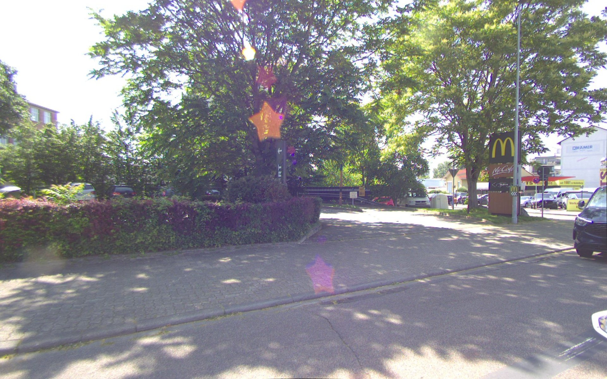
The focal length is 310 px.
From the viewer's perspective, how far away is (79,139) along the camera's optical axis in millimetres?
26415

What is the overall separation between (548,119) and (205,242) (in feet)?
62.6

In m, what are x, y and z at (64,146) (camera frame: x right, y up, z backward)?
(-19.46, 3.52, -25.12)

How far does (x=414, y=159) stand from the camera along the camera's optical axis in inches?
1130

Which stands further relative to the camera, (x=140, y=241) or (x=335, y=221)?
(x=335, y=221)

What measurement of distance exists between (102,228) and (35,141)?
27.6m

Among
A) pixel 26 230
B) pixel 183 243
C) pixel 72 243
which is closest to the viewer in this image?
pixel 26 230

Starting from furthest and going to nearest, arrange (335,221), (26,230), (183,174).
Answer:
(335,221) > (183,174) > (26,230)

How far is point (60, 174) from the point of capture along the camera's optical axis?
87.3ft

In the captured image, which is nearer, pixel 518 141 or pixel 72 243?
pixel 72 243

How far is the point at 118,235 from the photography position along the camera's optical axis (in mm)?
6303

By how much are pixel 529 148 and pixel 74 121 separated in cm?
3339

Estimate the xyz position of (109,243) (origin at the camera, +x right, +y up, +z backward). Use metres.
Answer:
(-3.96, -1.00, -6.27)

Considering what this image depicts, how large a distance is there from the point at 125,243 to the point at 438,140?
16.9m

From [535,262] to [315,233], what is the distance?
5.48 m

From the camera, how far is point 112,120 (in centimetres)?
2572

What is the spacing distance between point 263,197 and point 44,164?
26.5 metres

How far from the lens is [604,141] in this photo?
63.5 meters

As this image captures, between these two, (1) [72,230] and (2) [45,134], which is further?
(2) [45,134]

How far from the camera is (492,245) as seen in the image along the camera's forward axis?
8.99m

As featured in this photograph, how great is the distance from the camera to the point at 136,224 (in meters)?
6.46

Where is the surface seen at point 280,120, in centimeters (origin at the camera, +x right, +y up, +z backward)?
(-94, 252, -1144)

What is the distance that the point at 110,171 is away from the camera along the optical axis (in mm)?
26473
